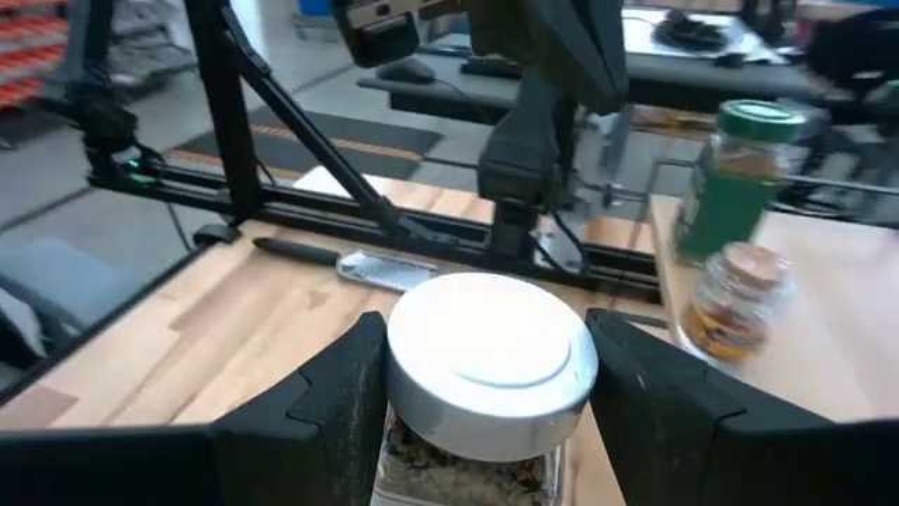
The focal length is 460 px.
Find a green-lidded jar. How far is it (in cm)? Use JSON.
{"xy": [745, 162], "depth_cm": 27.3}
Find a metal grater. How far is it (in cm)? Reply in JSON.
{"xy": [398, 274], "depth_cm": 53.9}
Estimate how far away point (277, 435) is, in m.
0.049
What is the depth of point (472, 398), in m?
0.080
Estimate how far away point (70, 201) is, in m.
2.208
